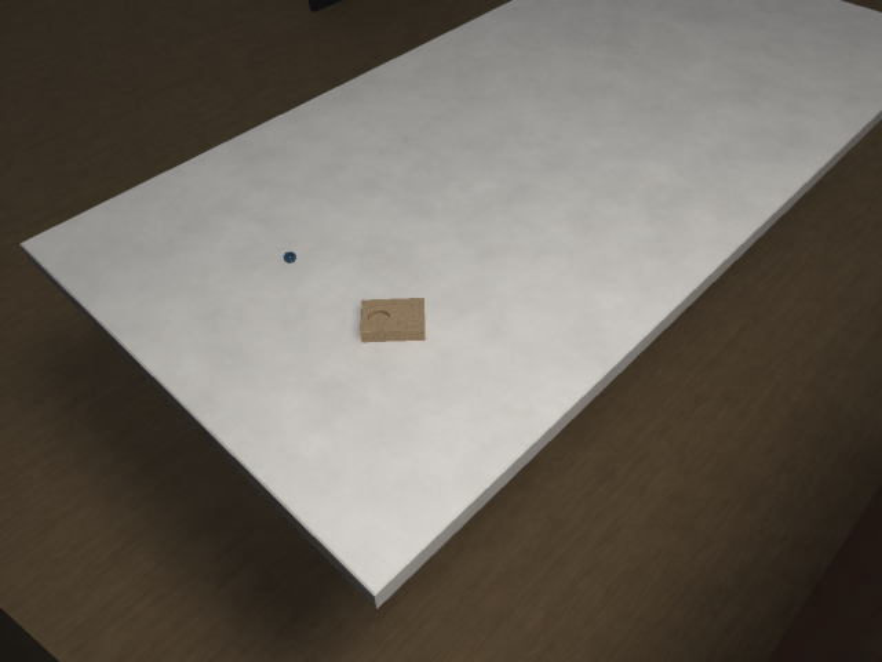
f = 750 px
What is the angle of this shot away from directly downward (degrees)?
about 43°
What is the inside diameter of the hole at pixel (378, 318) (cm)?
about 2.4 cm
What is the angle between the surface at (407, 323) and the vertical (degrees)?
about 88°
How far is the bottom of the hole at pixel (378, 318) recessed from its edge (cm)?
about 0.5 cm
